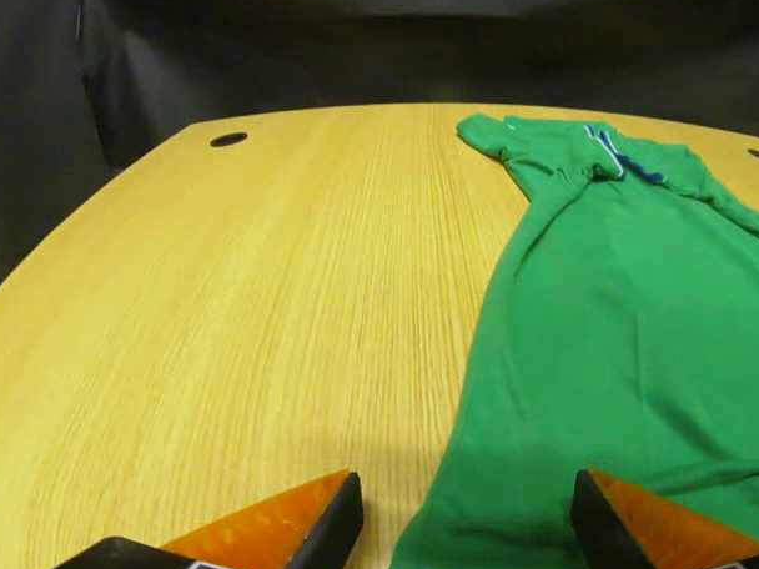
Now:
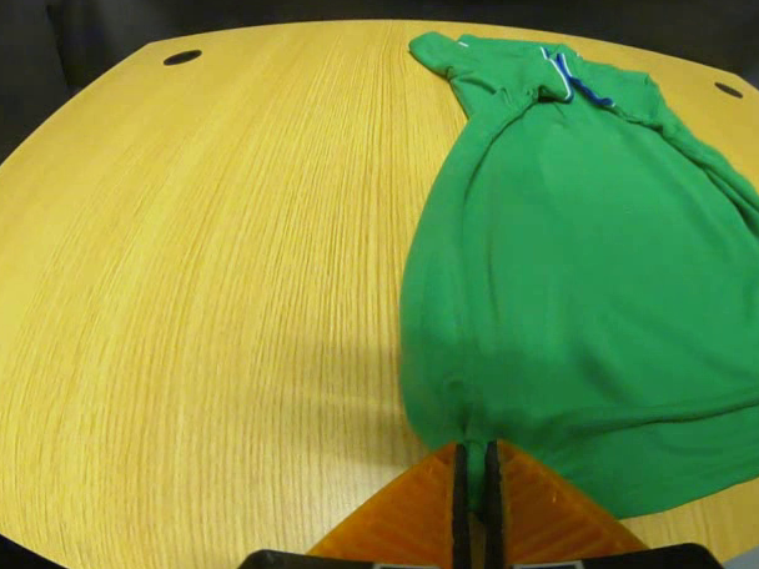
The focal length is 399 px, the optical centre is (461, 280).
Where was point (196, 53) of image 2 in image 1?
[243, 135]
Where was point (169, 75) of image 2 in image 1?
[217, 157]
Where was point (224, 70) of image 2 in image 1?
[275, 153]
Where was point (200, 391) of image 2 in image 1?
[284, 476]
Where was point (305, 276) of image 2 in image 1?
[391, 362]
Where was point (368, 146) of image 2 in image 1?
[436, 231]
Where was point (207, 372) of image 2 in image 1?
[292, 458]
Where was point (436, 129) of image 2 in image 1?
[499, 210]
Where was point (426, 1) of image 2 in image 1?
[464, 81]
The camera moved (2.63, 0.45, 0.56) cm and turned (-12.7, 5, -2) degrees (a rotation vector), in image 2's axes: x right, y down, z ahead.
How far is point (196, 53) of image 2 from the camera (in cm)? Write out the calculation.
In image 1: (243, 135)
Lens distortion: too large to triangulate
Depth ≈ 38.4 cm
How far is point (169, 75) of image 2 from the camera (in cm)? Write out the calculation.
In image 1: (217, 157)
Lens distortion: too large to triangulate
Depth ≈ 34.0 cm
